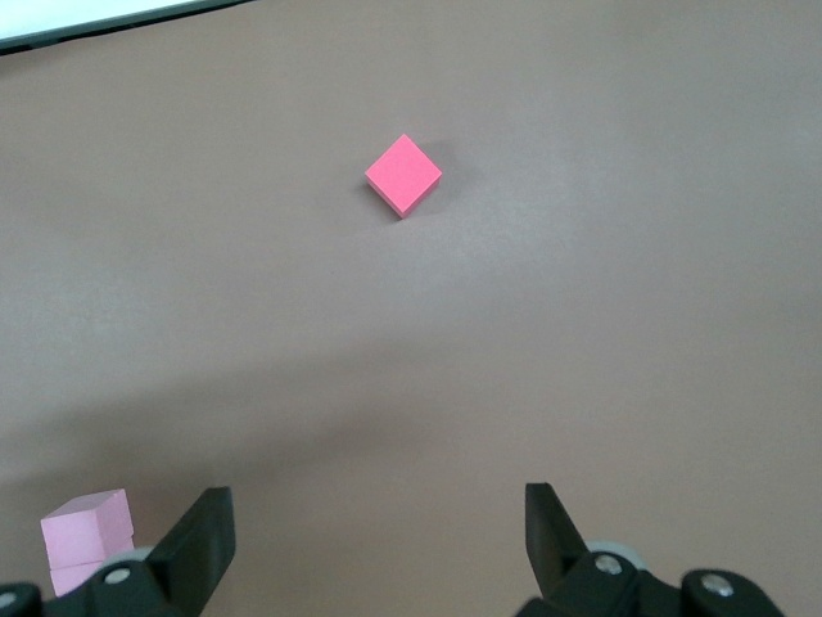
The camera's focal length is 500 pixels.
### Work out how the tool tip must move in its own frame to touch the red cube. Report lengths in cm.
The fingertips will meet the red cube after a gripper-frame move of 0.5 cm right, 16.0 cm up and 38.0 cm forward.

